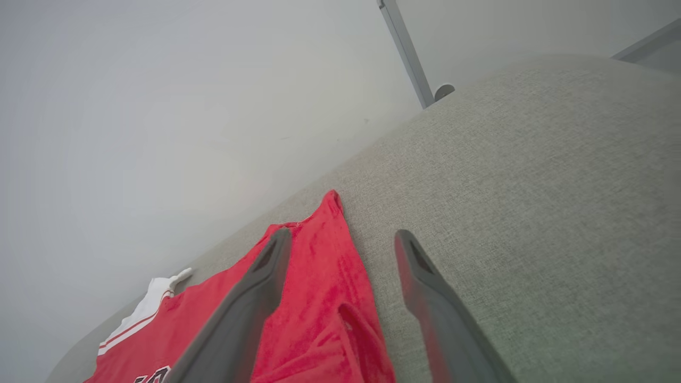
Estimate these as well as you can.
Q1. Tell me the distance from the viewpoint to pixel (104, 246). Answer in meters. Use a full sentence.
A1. From where the picture was taken, pixel (104, 246) is about 0.577 m away.

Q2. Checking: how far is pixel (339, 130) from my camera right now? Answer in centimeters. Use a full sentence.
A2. The estimated depth of pixel (339, 130) from the camera is 52.2 cm.

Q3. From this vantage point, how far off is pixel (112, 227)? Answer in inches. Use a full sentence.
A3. From the viewpoint of this photo, pixel (112, 227) is 21.7 in away.

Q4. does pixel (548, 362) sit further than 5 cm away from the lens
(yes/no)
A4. Yes.

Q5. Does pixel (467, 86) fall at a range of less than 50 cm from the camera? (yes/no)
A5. Yes.

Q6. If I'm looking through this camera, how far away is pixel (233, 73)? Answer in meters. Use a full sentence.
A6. Relative to the camera, pixel (233, 73) sits at a depth of 0.429 m.

